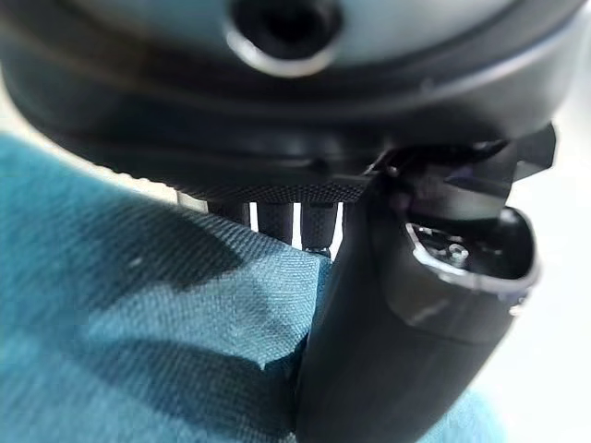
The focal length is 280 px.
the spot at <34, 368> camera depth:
52 mm
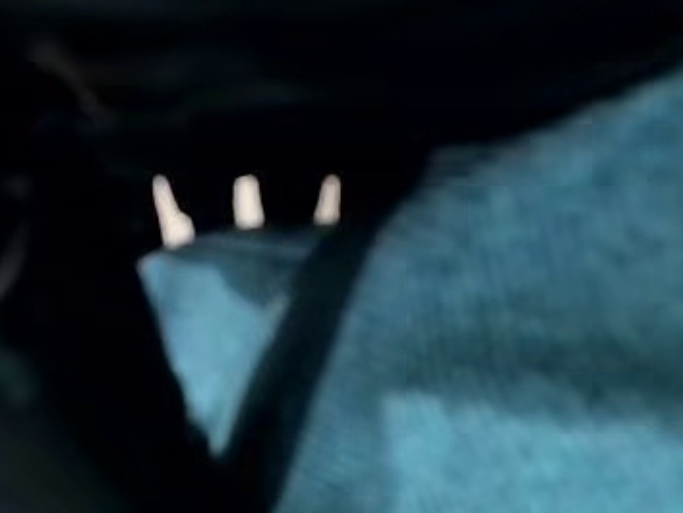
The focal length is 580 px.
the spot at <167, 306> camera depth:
109 mm
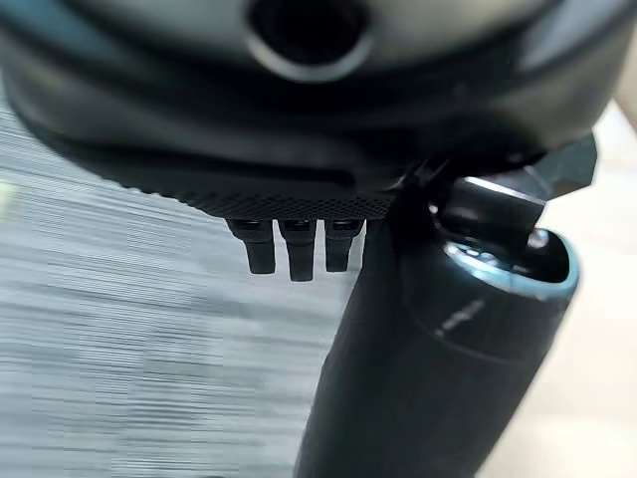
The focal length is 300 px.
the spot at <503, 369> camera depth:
64 mm
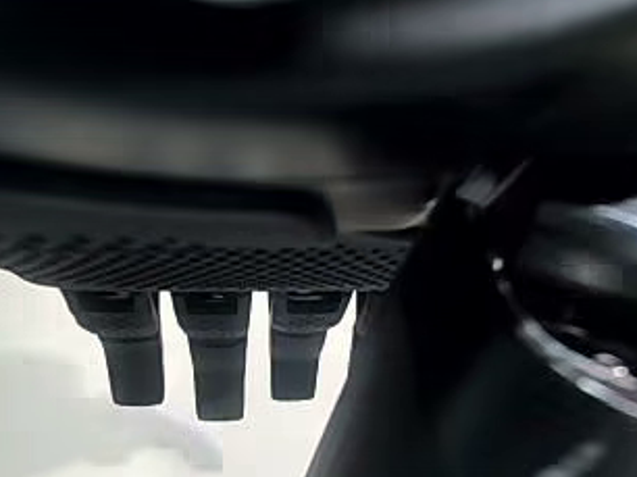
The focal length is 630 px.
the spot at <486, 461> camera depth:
62 mm
